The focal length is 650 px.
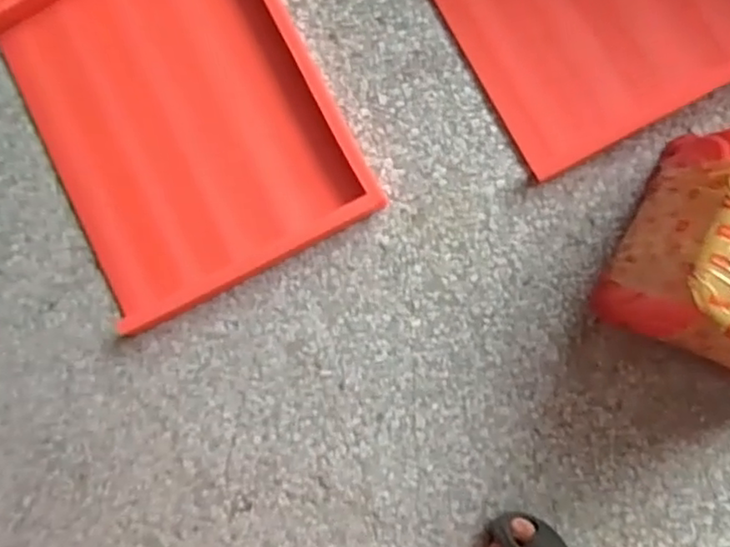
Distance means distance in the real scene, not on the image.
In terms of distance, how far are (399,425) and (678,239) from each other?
0.474m

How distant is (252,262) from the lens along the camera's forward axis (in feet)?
3.371

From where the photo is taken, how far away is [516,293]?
3.086 ft

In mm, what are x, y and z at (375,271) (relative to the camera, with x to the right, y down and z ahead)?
(17, -5, 983)

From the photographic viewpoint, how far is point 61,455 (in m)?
1.070

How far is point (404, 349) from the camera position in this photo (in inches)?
38.13

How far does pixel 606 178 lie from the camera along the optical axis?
0.918 metres

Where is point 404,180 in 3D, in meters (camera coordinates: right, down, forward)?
(0.062, -0.143, 0.980)

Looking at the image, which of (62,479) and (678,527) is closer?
(678,527)

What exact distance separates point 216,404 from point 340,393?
0.201 metres

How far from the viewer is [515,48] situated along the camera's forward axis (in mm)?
932

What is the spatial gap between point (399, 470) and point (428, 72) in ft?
1.968

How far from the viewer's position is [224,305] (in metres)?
1.030

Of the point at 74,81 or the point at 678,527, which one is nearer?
the point at 678,527

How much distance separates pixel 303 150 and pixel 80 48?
42.5 cm

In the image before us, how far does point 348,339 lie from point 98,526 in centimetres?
49.3

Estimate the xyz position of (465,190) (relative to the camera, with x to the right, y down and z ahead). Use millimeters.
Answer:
(152, -126, 960)

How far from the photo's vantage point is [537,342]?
0.932 m

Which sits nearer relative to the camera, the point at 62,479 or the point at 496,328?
the point at 496,328

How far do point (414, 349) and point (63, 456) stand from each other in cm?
59.6

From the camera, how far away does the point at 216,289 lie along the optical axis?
41.17 inches
